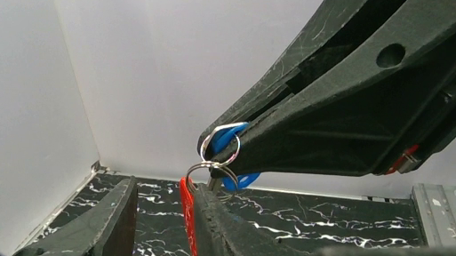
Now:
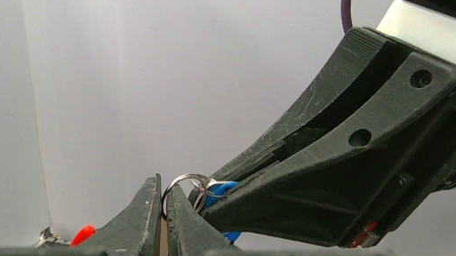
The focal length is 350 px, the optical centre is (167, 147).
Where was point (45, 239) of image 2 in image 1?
[96, 172]
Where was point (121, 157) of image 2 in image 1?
[157, 86]
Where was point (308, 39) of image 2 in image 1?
out of view
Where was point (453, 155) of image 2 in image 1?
moved
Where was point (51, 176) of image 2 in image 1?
[92, 112]
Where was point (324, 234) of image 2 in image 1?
moved
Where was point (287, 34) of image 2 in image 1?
out of view
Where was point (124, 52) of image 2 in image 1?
out of view
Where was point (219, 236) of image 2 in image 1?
on the gripper
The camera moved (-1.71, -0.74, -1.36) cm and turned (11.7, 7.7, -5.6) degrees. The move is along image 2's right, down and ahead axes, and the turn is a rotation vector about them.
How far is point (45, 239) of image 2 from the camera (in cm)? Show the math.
Same point in image 1: (96, 172)
Lens distortion: small
Without the rotation = (96, 172) rotated by (-11.7, -7.7, 5.6) degrees = (36, 238)
Shift in x = 36 - 45 = -9 px, too small to triangulate
Estimated depth: about 89.8 cm
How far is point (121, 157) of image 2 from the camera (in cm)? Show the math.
Same point in image 1: (157, 86)
Lens distortion: small
Without the rotation = (157, 86) rotated by (-11.7, -7.7, 5.6) degrees = (112, 155)
Shift in x = 112 - 121 = -9 px, too small to triangulate
Estimated depth: about 79.6 cm
